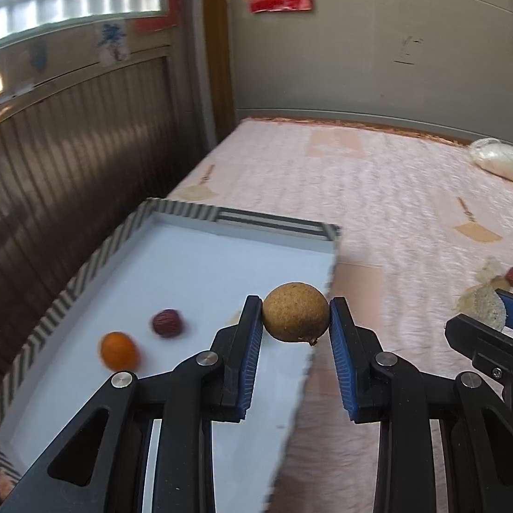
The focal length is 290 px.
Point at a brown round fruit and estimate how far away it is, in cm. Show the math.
Pixel: (294, 311)
Opposite edges: (292, 342), (300, 282)
Span in the image = sqrt((300 - 292)**2 + (342 - 282)**2) = 61 px
True span ~ 2.4 cm
Distance = focal length * true span / span in the image = 290 * 2.4 / 61 = 11.4 cm
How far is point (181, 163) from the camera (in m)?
0.626
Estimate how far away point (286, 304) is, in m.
0.107
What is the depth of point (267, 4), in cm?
54.3
